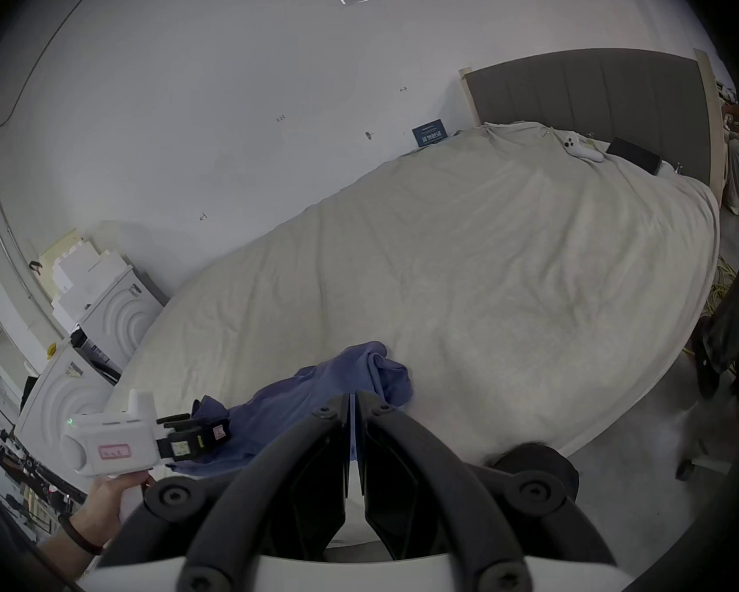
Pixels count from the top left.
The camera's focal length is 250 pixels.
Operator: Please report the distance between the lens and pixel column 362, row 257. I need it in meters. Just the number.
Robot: 0.513
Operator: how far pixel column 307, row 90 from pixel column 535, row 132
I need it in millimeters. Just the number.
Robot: 995
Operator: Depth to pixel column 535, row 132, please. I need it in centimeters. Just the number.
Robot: 60.7
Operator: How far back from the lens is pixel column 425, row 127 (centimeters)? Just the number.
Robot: 107.2
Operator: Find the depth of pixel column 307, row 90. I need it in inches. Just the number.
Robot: 34.4
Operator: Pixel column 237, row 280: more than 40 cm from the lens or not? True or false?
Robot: True.
